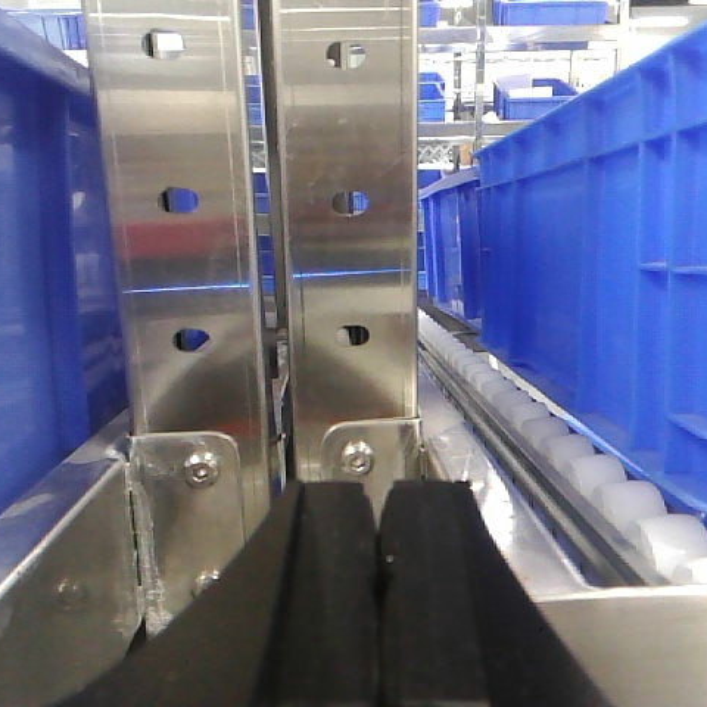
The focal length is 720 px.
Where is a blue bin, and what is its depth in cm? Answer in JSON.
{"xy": [667, 224], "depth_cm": 25.9}
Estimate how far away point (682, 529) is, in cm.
26.5
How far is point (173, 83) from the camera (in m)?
0.231
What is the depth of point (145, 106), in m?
0.233
